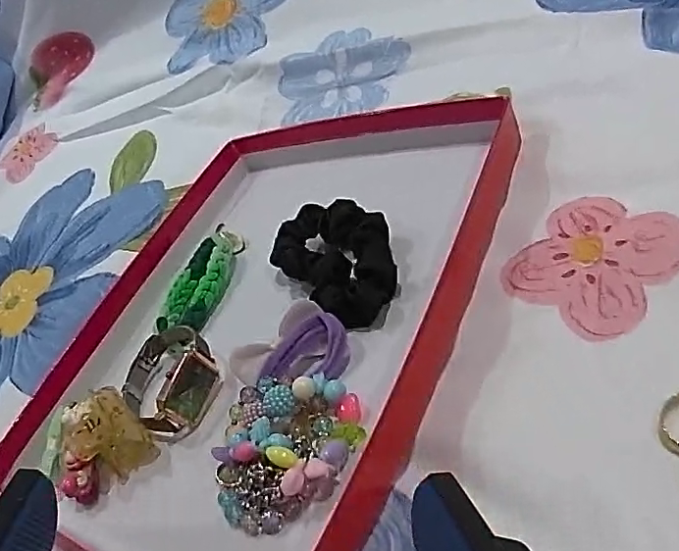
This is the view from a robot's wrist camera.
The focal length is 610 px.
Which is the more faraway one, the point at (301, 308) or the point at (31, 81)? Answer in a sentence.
The point at (31, 81), it's more distant.
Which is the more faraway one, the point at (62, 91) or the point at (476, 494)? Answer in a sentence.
The point at (62, 91), it's more distant.
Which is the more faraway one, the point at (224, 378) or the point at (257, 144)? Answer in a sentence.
The point at (257, 144), it's more distant.
